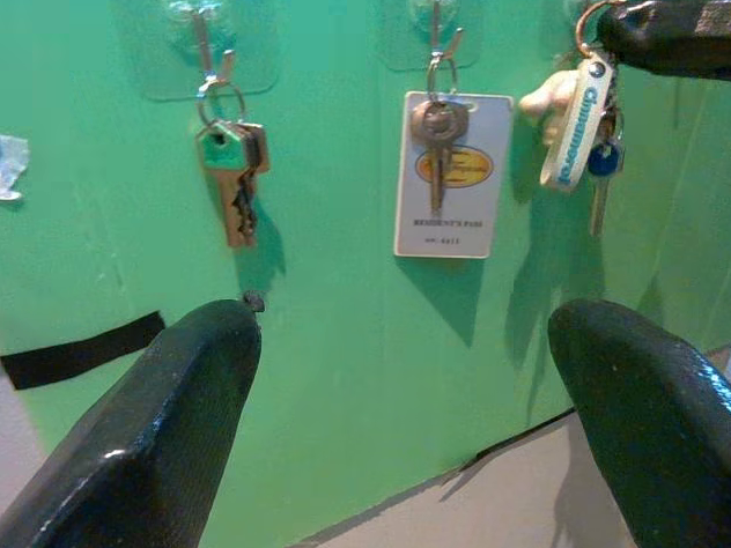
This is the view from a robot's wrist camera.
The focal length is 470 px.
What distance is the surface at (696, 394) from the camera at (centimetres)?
6.4
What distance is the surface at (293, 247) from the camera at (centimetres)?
22.0
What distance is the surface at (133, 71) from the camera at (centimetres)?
16.5
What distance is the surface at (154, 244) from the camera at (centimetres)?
19.0
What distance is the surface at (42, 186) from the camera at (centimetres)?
16.6
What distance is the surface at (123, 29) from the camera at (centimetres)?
15.9
